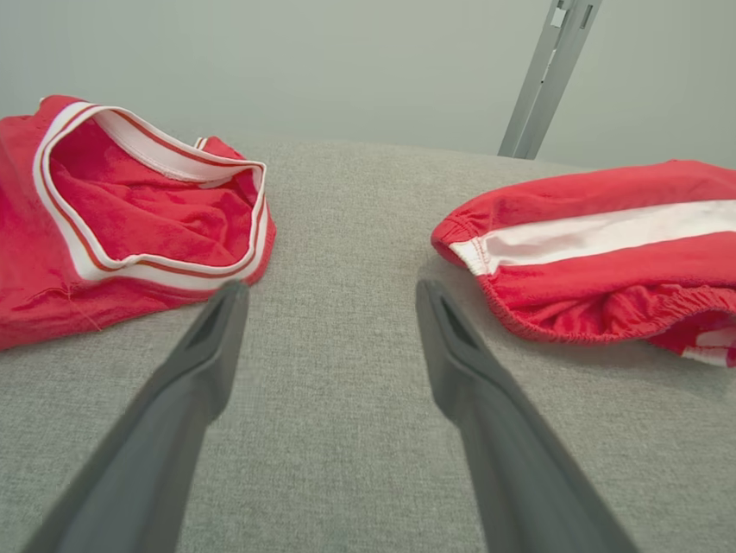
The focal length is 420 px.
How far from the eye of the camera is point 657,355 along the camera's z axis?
258 mm

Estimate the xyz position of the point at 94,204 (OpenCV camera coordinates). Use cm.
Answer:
(-14.7, -3.9, 21.0)

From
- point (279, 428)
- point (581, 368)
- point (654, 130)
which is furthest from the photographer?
point (654, 130)

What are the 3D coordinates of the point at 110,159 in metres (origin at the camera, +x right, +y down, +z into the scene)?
(-0.158, -0.073, 0.243)

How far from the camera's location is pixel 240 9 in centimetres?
62.5

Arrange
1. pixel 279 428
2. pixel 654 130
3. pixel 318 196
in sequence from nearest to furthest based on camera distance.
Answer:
pixel 279 428 → pixel 318 196 → pixel 654 130

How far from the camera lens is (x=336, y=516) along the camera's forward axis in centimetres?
17.0

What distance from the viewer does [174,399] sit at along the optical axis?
0.225 ft

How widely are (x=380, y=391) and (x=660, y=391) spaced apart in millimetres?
152

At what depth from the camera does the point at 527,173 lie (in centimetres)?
44.6

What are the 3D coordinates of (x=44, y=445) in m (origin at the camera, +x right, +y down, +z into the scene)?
(-0.138, 0.073, 0.164)

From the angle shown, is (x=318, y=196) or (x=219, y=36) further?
(x=219, y=36)

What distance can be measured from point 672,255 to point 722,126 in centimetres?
76.5

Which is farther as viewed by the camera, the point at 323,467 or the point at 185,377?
the point at 323,467

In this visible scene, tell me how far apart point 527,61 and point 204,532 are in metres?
0.80

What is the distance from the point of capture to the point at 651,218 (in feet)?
0.96

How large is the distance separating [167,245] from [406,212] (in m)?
0.18

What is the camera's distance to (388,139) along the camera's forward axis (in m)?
0.78

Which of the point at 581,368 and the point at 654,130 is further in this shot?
the point at 654,130

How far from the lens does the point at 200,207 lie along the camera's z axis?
25.4 centimetres

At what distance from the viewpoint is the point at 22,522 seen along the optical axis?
0.472 feet

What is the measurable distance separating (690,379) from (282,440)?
0.23 m

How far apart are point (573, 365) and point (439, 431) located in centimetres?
9.0
